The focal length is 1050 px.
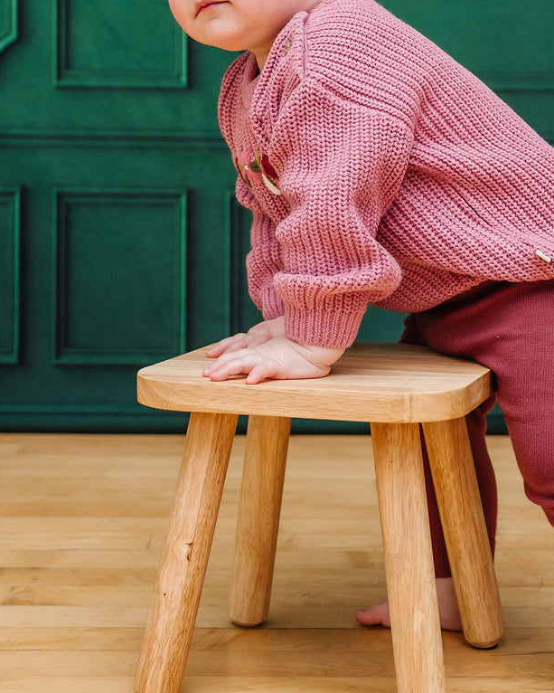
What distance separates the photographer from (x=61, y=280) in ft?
7.27

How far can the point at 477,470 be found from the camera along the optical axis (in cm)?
117

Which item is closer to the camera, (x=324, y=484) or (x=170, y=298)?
(x=324, y=484)

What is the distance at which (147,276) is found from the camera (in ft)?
7.26

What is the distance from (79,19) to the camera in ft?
7.07

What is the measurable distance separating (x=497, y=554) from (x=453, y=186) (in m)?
0.63

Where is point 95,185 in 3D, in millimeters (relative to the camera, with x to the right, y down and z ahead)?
(-381, -337, 2192)

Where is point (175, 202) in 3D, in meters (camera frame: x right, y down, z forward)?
(-0.21, -0.30, 2.19)

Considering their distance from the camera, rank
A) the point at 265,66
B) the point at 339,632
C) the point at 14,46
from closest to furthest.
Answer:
the point at 265,66
the point at 339,632
the point at 14,46

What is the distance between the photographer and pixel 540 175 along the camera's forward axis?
97 cm

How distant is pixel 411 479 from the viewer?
89 cm

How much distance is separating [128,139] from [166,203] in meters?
0.15

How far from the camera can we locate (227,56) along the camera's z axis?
2.17 meters

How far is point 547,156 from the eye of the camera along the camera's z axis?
3.22 ft

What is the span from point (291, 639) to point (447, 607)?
0.57ft

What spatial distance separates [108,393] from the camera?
222 centimetres

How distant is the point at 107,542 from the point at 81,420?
779 millimetres

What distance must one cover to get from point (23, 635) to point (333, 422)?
3.78 feet

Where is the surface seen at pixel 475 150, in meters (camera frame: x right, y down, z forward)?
(0.18, -0.18, 0.96)

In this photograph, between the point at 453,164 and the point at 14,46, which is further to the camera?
the point at 14,46

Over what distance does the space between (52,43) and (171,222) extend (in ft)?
1.45

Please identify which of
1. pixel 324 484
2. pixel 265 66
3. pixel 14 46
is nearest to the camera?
pixel 265 66

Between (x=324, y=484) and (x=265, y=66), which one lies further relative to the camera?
(x=324, y=484)
